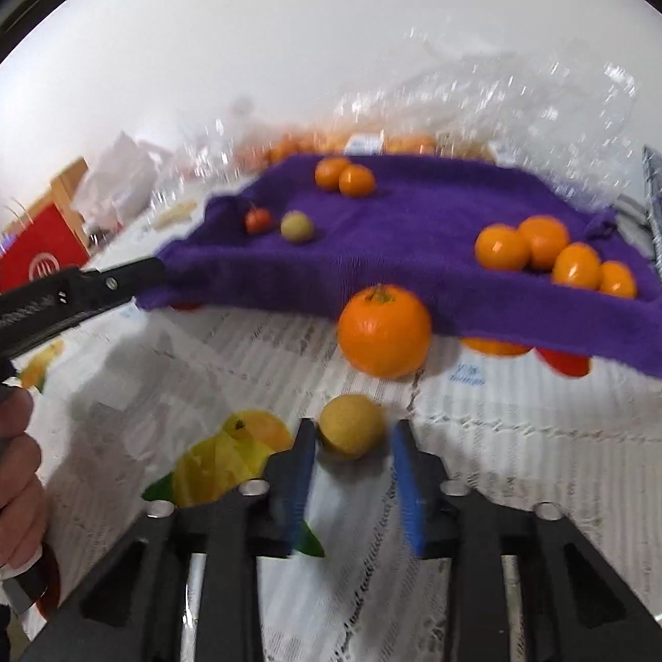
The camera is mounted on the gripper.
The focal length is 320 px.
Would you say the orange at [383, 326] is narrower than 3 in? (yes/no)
Yes
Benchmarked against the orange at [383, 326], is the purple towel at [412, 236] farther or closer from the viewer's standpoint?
Farther
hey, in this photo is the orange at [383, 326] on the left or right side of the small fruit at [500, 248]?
Left
